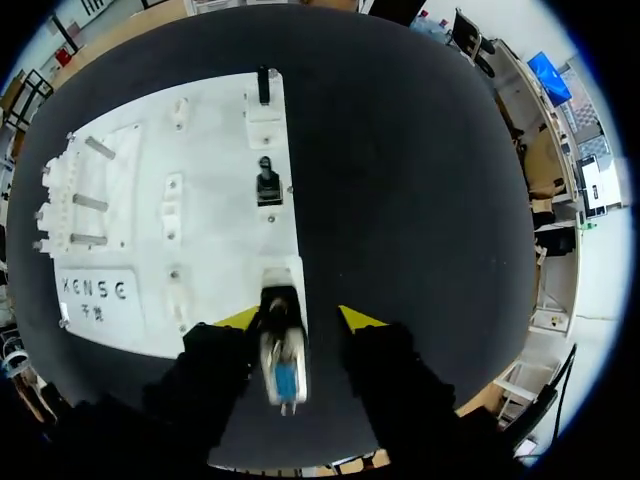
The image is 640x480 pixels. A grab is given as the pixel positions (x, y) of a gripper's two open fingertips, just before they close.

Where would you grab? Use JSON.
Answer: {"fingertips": [[237, 102], [289, 100]]}

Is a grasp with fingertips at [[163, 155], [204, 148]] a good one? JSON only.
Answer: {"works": false, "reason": "misses"}

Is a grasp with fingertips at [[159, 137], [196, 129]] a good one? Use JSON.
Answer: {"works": false, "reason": "misses"}

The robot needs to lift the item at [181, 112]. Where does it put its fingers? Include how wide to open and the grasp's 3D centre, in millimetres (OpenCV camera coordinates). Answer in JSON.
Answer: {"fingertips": [[168, 114], [197, 111]], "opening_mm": 32, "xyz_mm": [-114, -110, 142]}

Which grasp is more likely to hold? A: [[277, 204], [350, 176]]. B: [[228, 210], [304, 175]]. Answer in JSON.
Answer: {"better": "B", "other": "finger_hits_object"}

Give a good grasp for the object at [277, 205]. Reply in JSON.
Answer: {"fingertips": [[242, 188], [295, 187]]}

